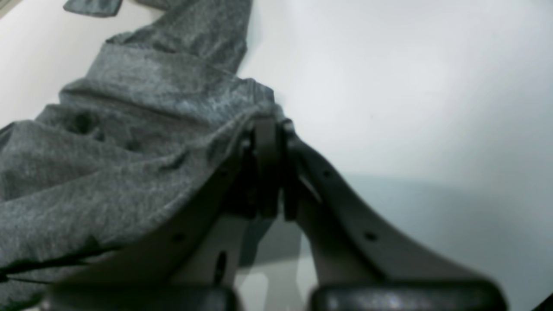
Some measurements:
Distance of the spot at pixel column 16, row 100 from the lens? 27.9 cm
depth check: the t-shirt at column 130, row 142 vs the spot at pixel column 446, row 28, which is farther the spot at pixel column 446, row 28
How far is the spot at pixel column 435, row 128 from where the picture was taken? 19.3 cm
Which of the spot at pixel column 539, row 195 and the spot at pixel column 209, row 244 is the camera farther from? the spot at pixel column 539, row 195
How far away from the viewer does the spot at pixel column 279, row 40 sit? 25.6 cm
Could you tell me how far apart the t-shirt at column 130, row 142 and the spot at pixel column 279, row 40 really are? 17.9 cm
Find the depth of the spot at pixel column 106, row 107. 20.3 cm
